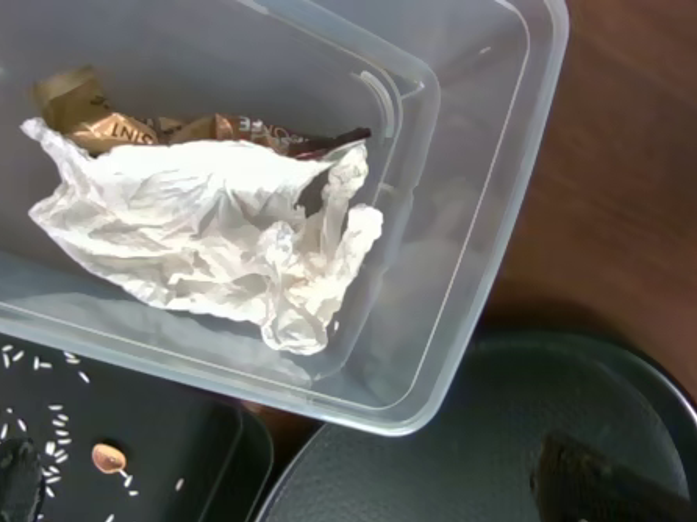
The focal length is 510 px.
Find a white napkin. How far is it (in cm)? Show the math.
Position in the image: (207, 219)
Endpoints: (40, 227), (369, 250)
Size in the image = √((369 − 40)² + (250 − 227)²) = 330 px
Physical size ≈ 16.0 cm
Depth = focal length × physical size ÷ size in the image = 510 × 16.0 ÷ 330 = 24.7 cm
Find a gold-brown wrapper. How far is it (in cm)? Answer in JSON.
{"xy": [125, 125], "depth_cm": 21.9}
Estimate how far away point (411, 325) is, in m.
0.23
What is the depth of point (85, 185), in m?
0.23
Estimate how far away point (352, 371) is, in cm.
27.2
